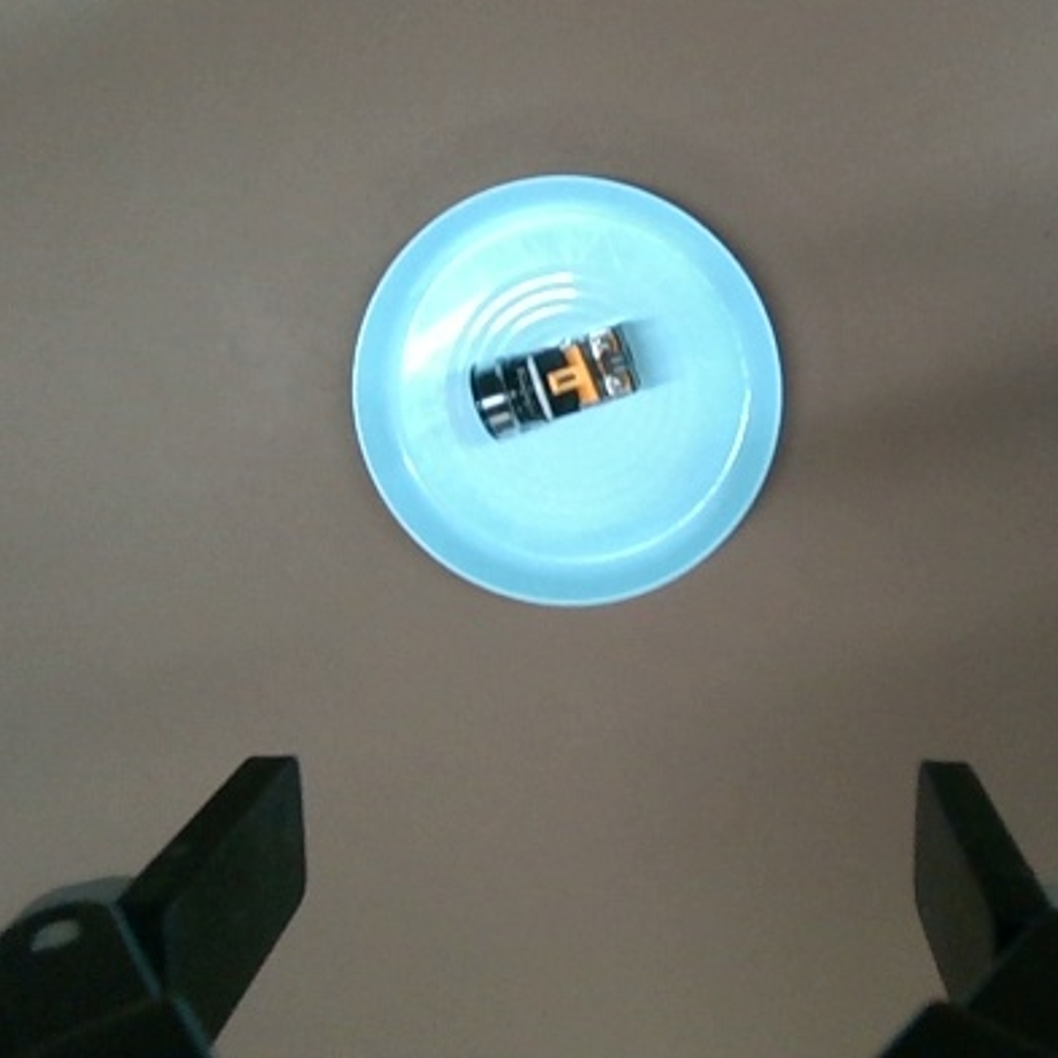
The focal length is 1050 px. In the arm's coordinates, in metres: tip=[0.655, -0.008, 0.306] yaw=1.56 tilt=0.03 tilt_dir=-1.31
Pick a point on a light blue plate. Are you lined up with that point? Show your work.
Light blue plate: pixel (588, 507)
Going straight down, the gripper lands at: (671, 498)
Error right in the image ≈ -0.038 m
Error up in the image ≈ -0.004 m
Image right, in the arm's axes = (cos(yaw), sin(yaw)) = (cos(1.56), sin(1.56)) = (0.011, 1.000)
Image up, in the arm's axes = (-sin(yaw), cos(yaw)) = (-1.000, 0.011)
Move = error right × image right + error up × image up = -0.038 × (0.011, 1.000) + (-0.004) × (-1.000, 0.011) = (0.004, -0.038) m
Target = tip + move = (0.655, -0.008) + (0.004, -0.038) = (0.659, -0.046) m
Length of the move = √(0.004² + (-0.038)²) = 0.038 m
Lined up (within 0.02 m)? 0.038 ≥ 0.02, so no
